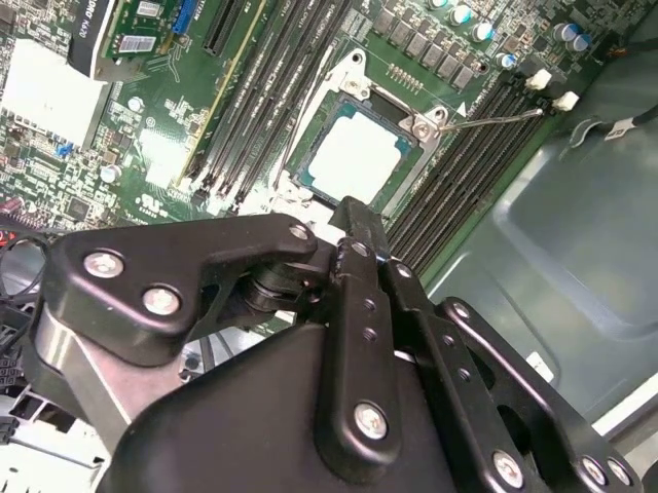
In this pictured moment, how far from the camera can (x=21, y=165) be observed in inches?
9.49

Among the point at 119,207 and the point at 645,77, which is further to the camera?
the point at 119,207

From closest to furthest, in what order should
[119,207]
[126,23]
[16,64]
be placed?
1. [126,23]
2. [16,64]
3. [119,207]

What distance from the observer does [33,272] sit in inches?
11.38

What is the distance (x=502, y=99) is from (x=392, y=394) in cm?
21.3

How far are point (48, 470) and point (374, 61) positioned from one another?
30.2cm

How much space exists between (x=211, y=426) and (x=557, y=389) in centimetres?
15.3

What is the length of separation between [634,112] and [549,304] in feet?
0.335

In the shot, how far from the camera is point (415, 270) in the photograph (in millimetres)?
274

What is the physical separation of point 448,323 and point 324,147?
152 millimetres

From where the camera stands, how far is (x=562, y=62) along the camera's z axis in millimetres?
223

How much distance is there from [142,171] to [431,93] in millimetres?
176

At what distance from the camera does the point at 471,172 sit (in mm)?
246

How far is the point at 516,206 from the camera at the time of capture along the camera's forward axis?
9.59 inches

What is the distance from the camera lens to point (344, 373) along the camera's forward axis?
6.8 centimetres

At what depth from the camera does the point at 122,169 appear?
9.59 inches

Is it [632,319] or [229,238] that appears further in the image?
[632,319]

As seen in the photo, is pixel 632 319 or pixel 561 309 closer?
pixel 632 319

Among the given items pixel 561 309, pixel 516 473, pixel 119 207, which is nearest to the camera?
pixel 516 473

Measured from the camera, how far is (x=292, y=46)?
0.215 meters

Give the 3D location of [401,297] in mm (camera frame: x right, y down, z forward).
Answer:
(21, 15, 113)

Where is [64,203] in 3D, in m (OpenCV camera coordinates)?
(-0.165, -0.025, 0.252)

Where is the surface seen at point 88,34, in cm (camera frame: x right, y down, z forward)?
(-8.9, -7.8, 15.0)
